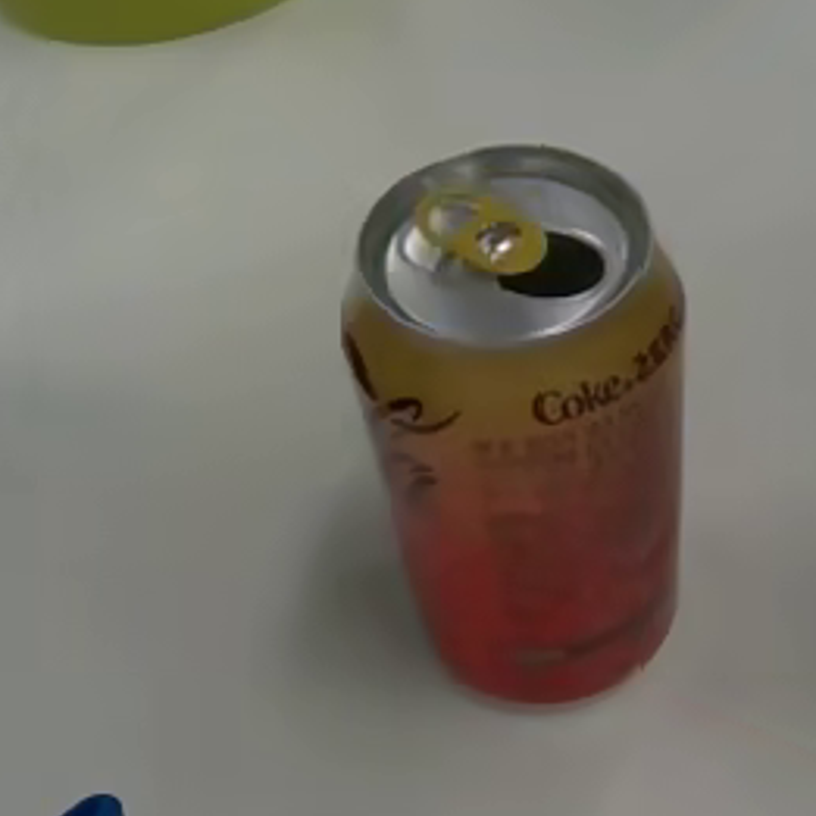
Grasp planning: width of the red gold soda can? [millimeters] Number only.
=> 61
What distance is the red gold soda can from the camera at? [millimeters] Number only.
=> 213
